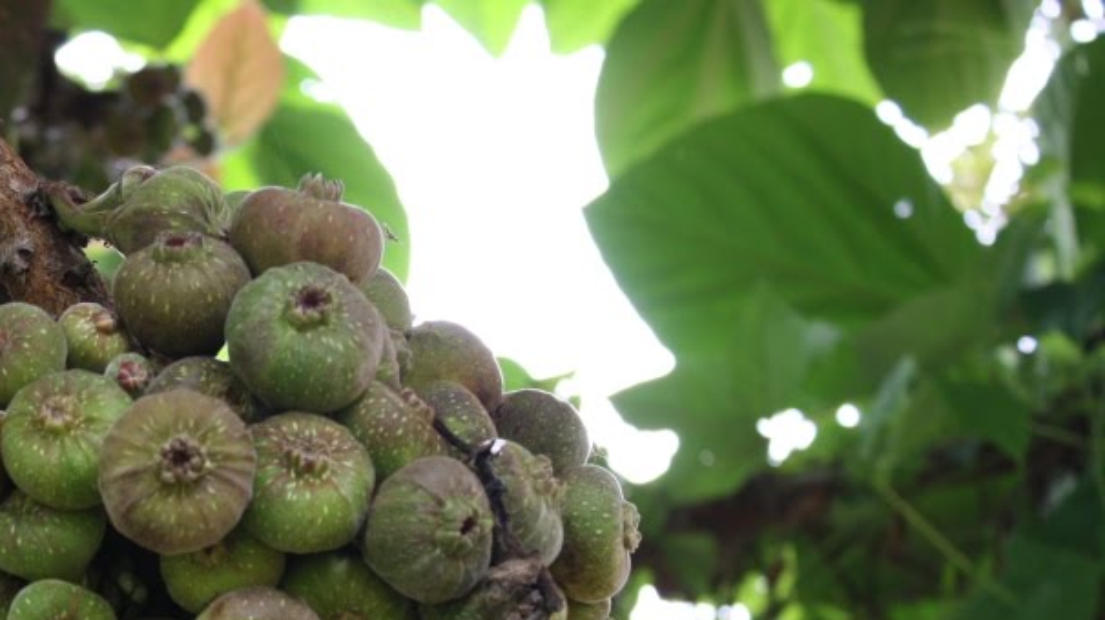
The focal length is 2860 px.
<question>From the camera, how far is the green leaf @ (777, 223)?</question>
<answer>4.0ft</answer>
